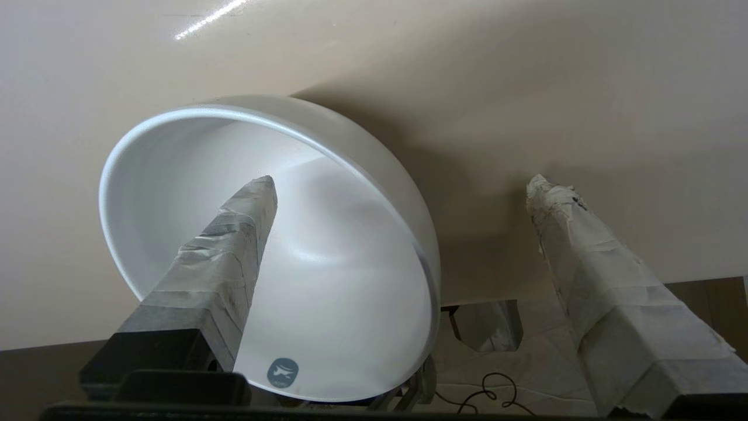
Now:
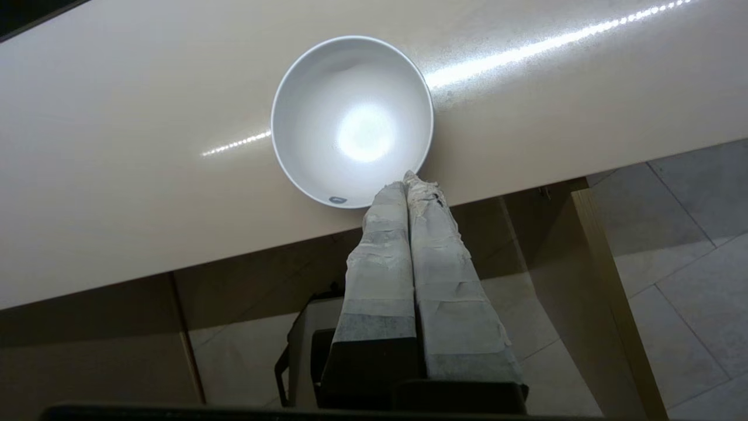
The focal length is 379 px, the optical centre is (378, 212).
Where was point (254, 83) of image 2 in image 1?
[97, 103]
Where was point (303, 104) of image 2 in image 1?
[169, 196]
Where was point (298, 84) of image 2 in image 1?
[134, 179]
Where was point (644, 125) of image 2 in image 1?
out of view
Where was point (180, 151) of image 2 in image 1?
[44, 210]
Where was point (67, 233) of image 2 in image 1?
out of view
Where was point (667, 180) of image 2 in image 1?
out of view
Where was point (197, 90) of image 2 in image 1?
[14, 118]
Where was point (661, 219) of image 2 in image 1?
out of view
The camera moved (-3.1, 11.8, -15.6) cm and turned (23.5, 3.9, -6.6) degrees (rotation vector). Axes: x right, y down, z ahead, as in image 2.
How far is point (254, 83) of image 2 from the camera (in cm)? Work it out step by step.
In image 1: (97, 103)
Lens distortion: small
With the camera's turn undone = (97, 103) rotated by (-23.5, -3.9, 6.6) degrees = (76, 227)
Shift in x = 76 − 254 = -178 px
Pixels from centre = 76 − 378 = -302 px
Depth = (focal length × move right − pixels from centre × move ahead) / shift = (379 × (-3.1) − (-302) × (-15.6)) / (-178) = (-1174.9 − 4711.2) / (-178) = -5886.1 / (-178) = 33.1 cm
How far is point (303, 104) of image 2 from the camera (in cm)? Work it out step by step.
In image 1: (169, 196)
Lens distortion: small
With the camera's turn undone = (169, 196) rotated by (-23.5, -3.9, 6.6) degrees = (114, 331)
Shift in y = 331 − 104 = 227 px
Pixels from centre = 331 − 212 = 119 px
Depth = (focal length × move down − pixels from centre × move ahead) / shift = (379 × 11.8 − 119 × (-15.6)) / 227 = (4472.2 − (-1856.4)) / 227 = 6328.6 / 227 = 27.9 cm
